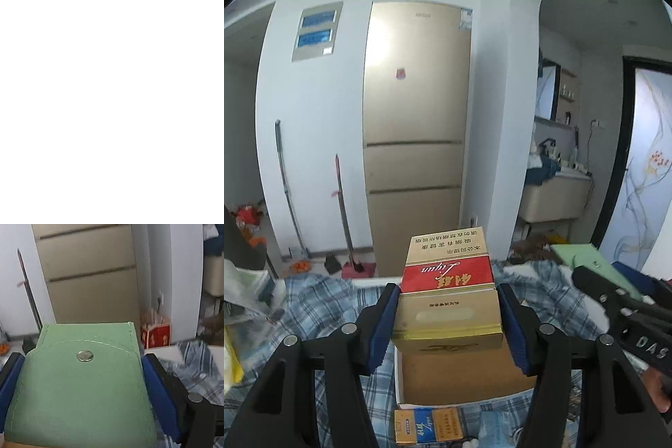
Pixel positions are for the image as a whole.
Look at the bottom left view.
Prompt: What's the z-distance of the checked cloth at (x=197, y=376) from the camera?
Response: 14.3 in.

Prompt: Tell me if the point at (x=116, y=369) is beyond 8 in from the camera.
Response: No.

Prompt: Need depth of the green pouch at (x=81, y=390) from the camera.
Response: 3.8 in.

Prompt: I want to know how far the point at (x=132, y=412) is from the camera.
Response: 3.5 in.

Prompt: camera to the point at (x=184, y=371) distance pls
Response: 14.8 in.

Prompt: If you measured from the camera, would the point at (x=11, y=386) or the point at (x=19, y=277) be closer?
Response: The point at (x=11, y=386).

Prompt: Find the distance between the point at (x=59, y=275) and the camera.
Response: 41.5 in.

